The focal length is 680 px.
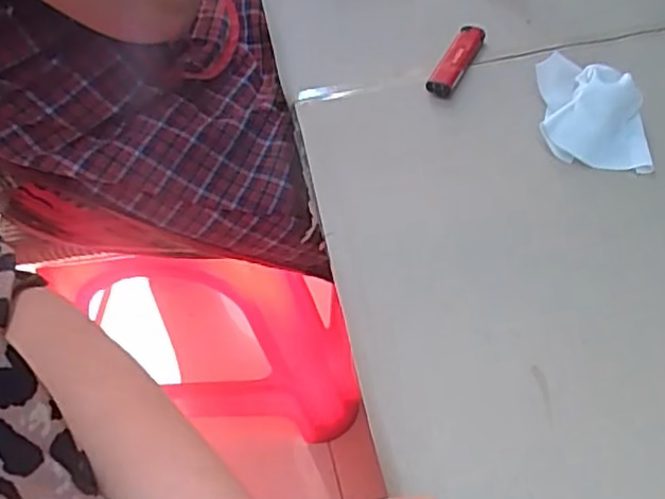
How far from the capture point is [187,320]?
0.93 metres

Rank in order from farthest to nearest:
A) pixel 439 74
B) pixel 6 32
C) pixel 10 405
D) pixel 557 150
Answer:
pixel 6 32
pixel 439 74
pixel 557 150
pixel 10 405

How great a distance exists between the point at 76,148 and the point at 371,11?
0.960ft

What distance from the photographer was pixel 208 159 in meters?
0.66

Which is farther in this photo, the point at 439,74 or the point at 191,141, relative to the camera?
the point at 191,141

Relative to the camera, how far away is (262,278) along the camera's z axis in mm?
913

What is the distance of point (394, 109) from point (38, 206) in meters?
0.39

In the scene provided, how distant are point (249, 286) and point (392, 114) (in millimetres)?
488

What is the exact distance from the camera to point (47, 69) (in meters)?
0.62

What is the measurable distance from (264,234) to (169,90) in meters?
0.16

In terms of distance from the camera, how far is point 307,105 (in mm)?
489

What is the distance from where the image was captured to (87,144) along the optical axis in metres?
0.66

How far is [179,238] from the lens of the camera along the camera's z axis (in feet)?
2.29

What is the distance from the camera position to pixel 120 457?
0.25 m

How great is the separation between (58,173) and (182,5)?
0.20 meters

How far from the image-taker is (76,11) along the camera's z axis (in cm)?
53.5

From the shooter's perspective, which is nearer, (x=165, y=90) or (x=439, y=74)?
(x=439, y=74)

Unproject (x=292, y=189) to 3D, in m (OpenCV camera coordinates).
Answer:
(-0.037, -0.058, 0.672)

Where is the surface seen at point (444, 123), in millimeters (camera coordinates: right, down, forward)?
(76, -85, 455)

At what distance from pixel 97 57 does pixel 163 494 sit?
48.9 centimetres

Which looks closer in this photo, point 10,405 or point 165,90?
point 10,405

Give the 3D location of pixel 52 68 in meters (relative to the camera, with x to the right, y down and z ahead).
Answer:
(-0.237, -0.155, 0.626)

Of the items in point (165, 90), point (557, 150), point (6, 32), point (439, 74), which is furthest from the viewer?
point (165, 90)
